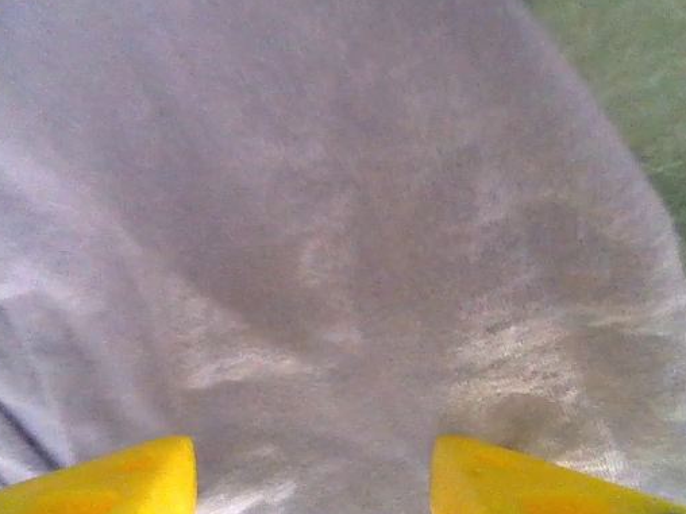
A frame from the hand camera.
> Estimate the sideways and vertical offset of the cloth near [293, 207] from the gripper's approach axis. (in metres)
Left: 0.003 m / up: 0.044 m.
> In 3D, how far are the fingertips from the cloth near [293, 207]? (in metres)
0.045 m.
